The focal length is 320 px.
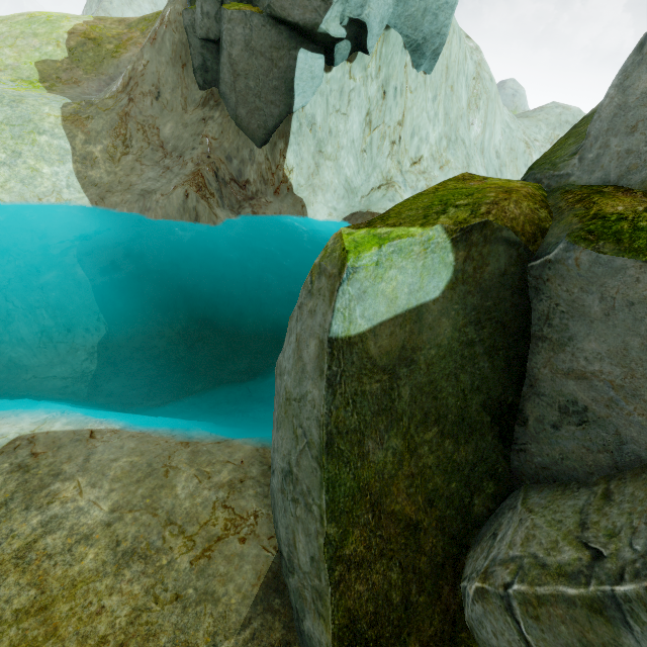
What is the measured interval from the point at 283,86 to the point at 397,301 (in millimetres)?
16945

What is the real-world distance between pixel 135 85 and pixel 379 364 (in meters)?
21.2

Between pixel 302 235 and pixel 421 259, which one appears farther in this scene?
pixel 302 235

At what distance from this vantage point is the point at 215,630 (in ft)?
15.2

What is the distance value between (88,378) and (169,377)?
123 inches

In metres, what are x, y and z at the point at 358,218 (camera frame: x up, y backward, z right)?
(6.03, -18.66, 2.01)

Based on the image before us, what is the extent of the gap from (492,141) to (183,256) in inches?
958

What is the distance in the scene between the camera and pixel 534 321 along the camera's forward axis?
367cm

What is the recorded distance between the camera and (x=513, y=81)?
2042 inches

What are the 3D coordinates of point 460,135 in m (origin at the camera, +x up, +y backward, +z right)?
(12.54, -21.62, 9.16)

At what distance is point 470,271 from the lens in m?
3.77

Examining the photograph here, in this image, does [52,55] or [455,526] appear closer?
[455,526]

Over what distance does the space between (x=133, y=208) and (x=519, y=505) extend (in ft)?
59.2

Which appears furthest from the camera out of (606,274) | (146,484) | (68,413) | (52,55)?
(52,55)

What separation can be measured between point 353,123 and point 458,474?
1946 cm

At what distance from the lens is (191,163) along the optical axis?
16031 mm

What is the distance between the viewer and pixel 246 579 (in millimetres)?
5133

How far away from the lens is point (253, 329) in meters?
16.8

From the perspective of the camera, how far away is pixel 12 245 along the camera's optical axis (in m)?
14.0

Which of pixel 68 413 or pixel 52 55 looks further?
pixel 52 55

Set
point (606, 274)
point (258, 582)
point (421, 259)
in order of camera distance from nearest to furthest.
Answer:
point (606, 274), point (421, 259), point (258, 582)

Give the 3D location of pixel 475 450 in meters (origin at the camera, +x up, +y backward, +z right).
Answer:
(-1.54, -3.94, 1.85)

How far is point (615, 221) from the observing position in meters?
3.08
